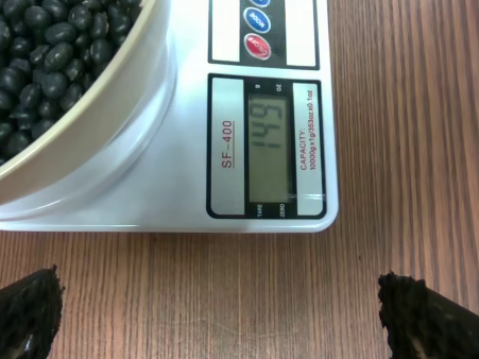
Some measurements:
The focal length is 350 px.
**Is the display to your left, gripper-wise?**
no

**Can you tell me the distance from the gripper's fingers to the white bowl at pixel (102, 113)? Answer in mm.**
roughly 57 millimetres

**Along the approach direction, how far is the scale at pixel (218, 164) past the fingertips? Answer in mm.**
roughly 71 millimetres

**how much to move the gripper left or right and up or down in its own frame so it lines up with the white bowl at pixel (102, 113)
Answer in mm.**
left: 29 millimetres, then up: 48 millimetres

